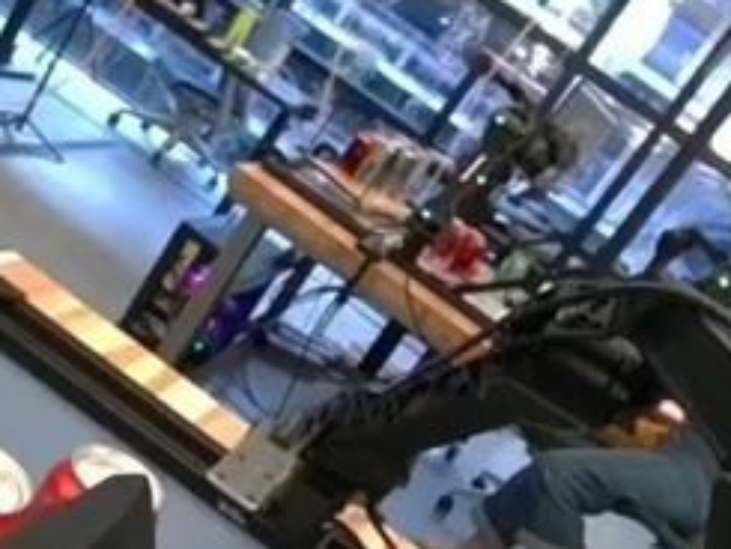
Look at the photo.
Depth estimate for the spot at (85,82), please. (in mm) 4749
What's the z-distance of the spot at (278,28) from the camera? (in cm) 449.4
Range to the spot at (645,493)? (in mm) 2417
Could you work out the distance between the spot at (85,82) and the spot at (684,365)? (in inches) 184.7
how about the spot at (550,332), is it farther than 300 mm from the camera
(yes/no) Yes
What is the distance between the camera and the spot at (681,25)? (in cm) 461.7
